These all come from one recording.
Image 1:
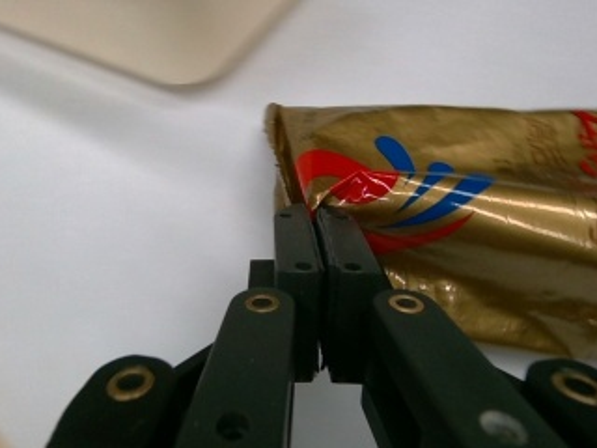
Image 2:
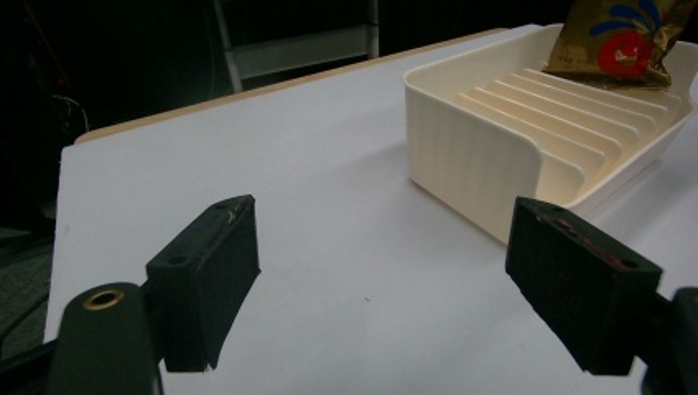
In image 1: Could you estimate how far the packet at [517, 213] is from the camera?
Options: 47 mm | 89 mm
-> 89 mm
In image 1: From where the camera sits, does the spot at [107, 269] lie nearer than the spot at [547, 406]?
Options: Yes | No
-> No
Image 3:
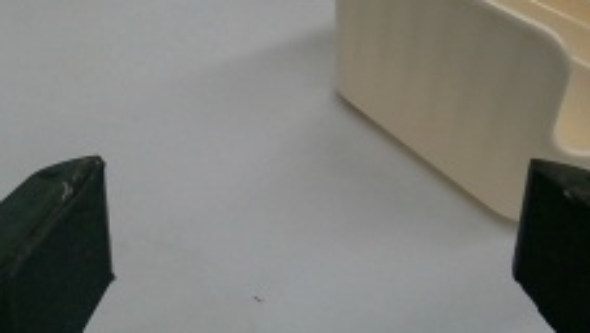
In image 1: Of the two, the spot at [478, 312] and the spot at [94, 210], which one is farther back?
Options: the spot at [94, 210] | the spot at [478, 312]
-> the spot at [94, 210]
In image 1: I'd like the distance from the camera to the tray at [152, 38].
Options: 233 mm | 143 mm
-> 143 mm
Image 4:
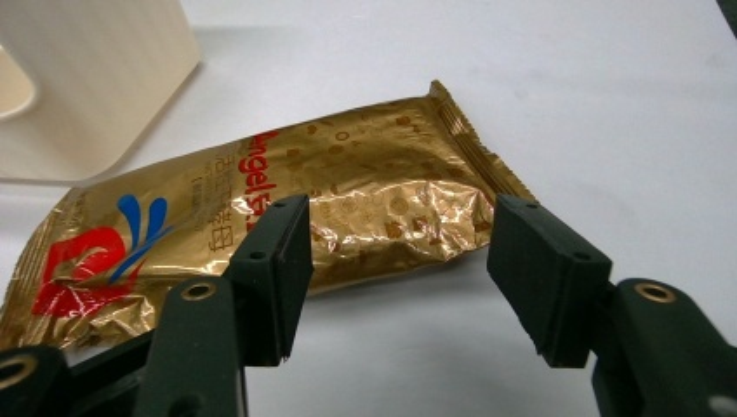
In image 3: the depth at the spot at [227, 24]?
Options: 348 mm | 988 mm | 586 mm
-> 348 mm
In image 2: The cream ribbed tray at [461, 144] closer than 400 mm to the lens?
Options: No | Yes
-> Yes
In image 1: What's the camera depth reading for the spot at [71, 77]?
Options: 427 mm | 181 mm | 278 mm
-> 181 mm
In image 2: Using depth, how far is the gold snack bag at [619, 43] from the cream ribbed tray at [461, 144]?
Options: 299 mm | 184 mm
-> 184 mm
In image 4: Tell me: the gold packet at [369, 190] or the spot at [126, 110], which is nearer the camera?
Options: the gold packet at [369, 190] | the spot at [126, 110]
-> the gold packet at [369, 190]
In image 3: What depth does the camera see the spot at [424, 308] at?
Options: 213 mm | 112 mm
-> 213 mm
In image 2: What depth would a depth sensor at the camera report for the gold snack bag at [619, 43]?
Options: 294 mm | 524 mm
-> 294 mm
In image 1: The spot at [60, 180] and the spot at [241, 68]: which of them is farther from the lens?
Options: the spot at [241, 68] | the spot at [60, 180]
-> the spot at [241, 68]
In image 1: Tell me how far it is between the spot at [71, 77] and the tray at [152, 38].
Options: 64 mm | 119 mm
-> 64 mm
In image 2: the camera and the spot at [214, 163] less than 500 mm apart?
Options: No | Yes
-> Yes
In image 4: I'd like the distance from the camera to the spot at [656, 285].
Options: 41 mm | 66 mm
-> 66 mm
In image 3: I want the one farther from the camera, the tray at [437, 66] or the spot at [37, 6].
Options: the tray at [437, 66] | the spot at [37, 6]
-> the spot at [37, 6]
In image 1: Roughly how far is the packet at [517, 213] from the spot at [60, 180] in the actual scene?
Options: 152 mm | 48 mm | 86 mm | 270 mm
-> 152 mm
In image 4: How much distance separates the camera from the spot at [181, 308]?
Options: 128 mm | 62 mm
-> 62 mm
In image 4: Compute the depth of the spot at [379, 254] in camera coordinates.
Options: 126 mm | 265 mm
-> 126 mm
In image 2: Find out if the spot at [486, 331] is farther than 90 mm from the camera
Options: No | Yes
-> Yes
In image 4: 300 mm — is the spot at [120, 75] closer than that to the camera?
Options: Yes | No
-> Yes
